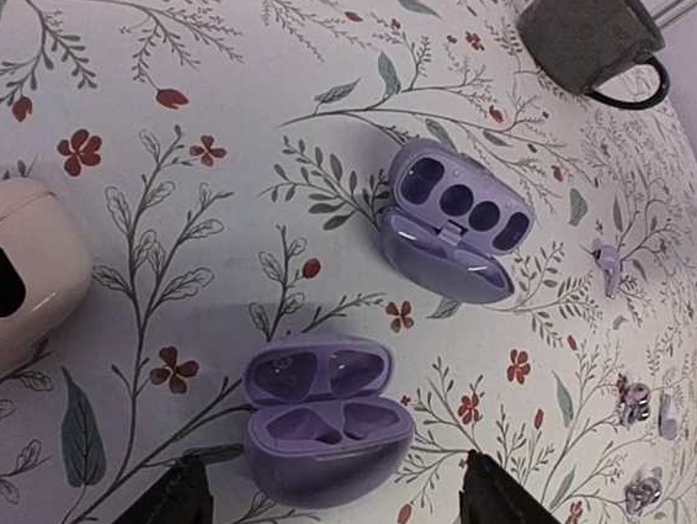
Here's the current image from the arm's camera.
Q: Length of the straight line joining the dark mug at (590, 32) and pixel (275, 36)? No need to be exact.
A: roughly 8 in
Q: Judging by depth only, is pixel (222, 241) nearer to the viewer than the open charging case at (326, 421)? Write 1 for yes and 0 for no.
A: 0
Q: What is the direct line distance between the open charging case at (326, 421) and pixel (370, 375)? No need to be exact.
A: roughly 1 in
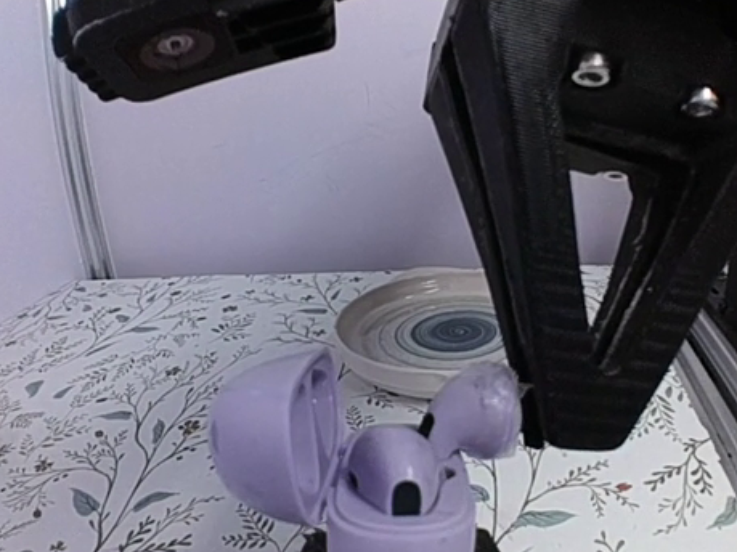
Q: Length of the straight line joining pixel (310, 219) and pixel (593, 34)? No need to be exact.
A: roughly 23 in
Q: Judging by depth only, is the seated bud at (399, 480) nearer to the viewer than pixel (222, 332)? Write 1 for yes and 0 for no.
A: 1
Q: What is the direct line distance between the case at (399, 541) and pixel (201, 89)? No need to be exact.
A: roughly 26 in
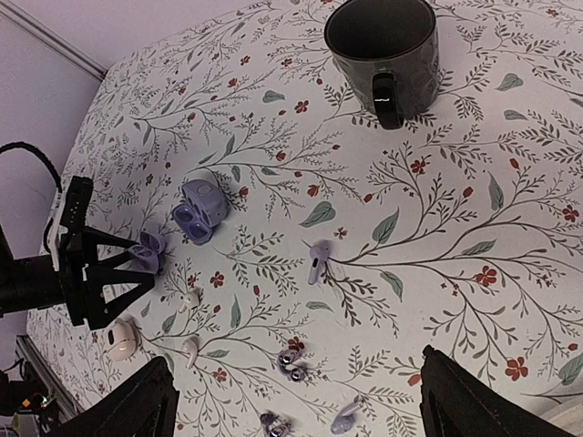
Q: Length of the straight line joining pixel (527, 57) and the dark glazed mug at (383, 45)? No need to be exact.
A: roughly 6 in
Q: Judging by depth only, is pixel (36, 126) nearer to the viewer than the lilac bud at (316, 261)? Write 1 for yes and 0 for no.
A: 0
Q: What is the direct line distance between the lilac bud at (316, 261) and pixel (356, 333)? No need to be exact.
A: roughly 3 in
